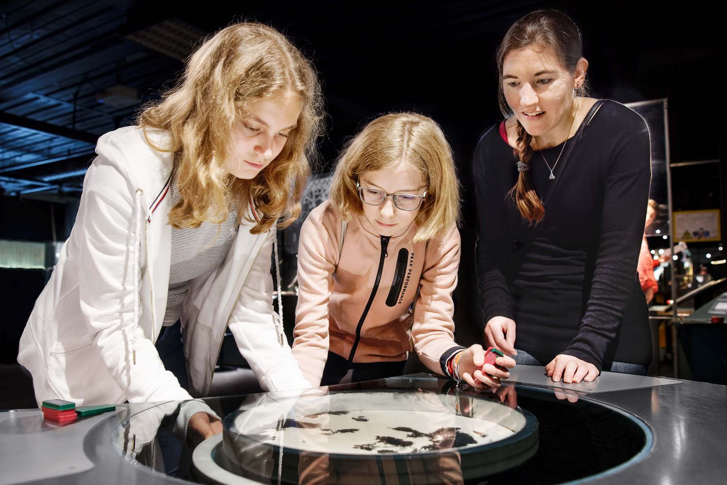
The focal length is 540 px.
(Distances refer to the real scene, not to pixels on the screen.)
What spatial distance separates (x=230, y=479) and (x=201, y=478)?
0.09 ft

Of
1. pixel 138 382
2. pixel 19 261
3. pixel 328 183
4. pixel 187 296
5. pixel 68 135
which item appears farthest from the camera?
pixel 19 261

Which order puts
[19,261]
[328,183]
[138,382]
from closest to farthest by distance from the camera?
[138,382] → [328,183] → [19,261]

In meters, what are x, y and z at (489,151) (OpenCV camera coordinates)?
(0.39, -0.28, 1.66)

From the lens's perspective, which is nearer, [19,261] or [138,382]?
[138,382]

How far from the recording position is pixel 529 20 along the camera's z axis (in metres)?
1.52

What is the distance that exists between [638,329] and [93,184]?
1.34 meters

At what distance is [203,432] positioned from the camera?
0.66 m

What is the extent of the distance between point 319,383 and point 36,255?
6080 millimetres

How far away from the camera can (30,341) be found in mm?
1078

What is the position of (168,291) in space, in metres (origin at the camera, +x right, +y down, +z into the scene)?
(-0.44, 0.11, 1.23)

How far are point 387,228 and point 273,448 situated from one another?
0.81 meters

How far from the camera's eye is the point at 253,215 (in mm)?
1165

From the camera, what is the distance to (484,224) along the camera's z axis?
1.66m

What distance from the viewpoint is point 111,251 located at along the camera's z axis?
0.94 meters

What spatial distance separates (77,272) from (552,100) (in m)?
1.23

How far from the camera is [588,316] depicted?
1402mm

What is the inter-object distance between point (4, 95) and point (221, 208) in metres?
4.59

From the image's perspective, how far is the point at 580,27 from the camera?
154cm

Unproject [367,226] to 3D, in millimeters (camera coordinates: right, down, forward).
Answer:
(11, -42, 1368)

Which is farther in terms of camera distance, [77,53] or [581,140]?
[77,53]

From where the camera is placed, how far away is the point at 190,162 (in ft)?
3.26
